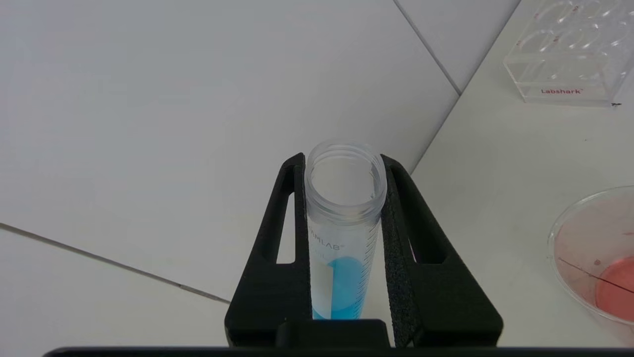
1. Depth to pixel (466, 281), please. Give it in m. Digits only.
0.071
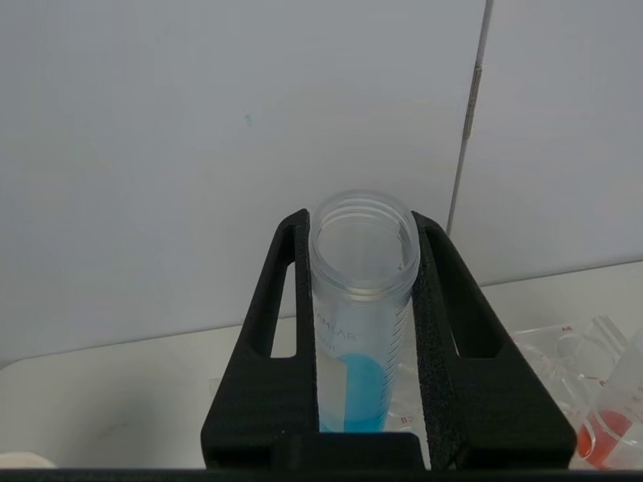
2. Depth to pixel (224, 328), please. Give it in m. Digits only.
0.366
